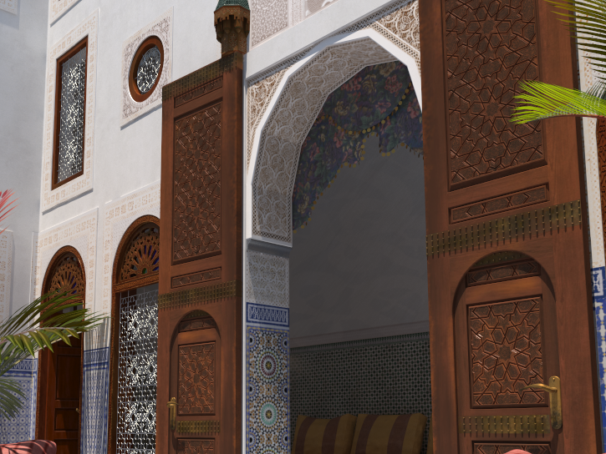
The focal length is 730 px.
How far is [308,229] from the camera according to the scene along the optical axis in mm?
6586

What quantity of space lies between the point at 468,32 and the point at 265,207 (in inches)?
51.3

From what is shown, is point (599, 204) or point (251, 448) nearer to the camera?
point (599, 204)

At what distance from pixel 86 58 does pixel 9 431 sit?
8.33ft

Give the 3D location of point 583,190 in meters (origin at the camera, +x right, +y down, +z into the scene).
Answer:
(0.85, -0.11, 2.26)

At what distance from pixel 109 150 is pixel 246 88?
1331 mm

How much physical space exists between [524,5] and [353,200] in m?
3.78

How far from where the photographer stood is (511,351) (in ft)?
7.58

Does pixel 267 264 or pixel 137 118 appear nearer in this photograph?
pixel 267 264

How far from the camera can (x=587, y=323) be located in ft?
7.01

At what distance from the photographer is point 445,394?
244 cm

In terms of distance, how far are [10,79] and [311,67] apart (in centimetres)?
283

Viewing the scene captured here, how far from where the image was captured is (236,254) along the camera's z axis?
11.2ft

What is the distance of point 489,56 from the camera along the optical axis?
8.49ft

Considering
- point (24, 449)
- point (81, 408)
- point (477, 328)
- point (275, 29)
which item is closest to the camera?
point (477, 328)

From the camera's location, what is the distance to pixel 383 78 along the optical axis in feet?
11.1

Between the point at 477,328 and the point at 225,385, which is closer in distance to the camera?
the point at 477,328

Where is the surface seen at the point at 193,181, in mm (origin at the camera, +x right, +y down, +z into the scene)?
(-548, -223, 3726)

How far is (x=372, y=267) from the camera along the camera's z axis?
19.5 feet

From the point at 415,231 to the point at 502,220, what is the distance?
130 inches

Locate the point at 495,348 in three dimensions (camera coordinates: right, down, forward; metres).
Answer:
(0.63, 0.40, 2.35)

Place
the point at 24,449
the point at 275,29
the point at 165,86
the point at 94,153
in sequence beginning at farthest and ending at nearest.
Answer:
the point at 94,153 > the point at 165,86 > the point at 275,29 > the point at 24,449

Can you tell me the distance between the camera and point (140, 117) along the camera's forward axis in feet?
14.4
